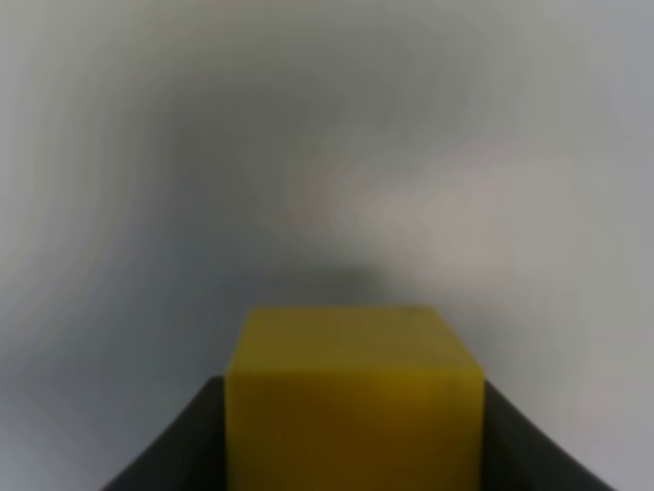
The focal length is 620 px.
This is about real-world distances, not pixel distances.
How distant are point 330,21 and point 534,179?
0.072 meters

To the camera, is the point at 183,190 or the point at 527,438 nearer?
the point at 527,438

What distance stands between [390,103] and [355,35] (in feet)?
0.069

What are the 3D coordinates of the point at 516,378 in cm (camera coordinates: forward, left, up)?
(18.3, -5.4, -3.8)

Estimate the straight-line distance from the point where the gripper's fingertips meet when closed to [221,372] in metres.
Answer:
0.069

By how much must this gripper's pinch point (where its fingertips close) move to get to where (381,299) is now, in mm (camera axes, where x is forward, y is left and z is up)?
(57, -11, 16)

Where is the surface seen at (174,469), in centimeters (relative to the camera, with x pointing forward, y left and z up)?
(8.7, 2.2, -3.1)

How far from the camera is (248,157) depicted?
0.175 meters

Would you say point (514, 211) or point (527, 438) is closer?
point (527, 438)

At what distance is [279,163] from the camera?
0.176m

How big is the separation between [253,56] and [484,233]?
0.268 ft

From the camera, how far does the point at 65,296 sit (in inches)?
7.00

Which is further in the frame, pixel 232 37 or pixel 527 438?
pixel 232 37

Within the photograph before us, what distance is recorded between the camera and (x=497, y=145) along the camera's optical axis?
17.6cm

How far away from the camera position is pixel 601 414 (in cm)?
18.4

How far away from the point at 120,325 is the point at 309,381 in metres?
0.099

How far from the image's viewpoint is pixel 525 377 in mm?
183

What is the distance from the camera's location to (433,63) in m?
0.173

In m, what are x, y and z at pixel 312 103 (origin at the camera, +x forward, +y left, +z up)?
(0.174, 0.006, 0.041)

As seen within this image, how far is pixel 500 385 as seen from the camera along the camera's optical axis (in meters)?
0.183

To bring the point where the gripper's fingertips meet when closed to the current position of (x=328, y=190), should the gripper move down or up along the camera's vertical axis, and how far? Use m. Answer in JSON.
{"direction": "up", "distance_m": 0.047}

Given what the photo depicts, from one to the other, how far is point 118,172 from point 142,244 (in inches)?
0.84

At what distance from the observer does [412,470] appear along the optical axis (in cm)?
10.0

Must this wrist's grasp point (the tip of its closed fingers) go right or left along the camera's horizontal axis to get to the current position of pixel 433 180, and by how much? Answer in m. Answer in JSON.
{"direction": "right", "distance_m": 0.025}

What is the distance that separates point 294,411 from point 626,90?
0.442 feet
